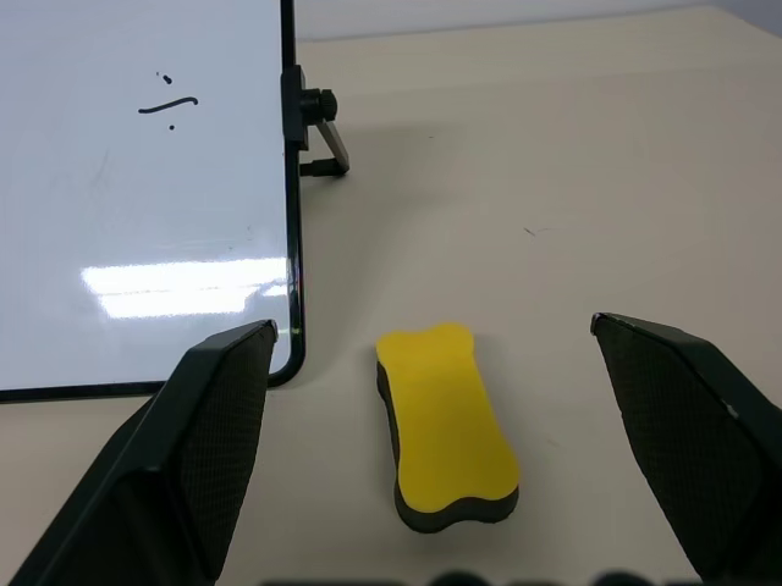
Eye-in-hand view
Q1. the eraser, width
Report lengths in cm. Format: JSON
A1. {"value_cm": 3.4}

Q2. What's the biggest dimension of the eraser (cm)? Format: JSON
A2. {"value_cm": 6.6}

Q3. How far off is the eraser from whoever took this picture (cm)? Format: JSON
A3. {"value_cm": 15.3}

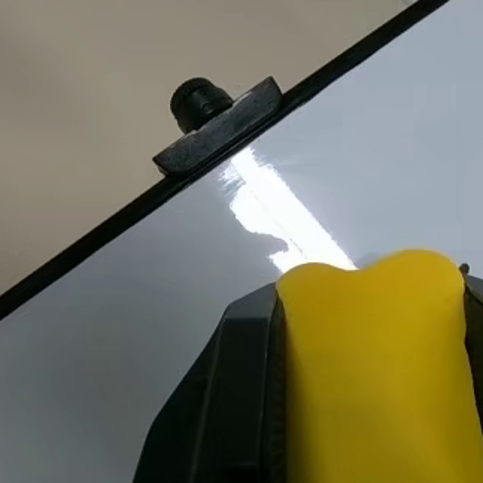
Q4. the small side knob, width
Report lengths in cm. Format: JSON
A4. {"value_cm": 1.2}

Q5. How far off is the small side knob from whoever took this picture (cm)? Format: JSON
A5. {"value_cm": 13.0}

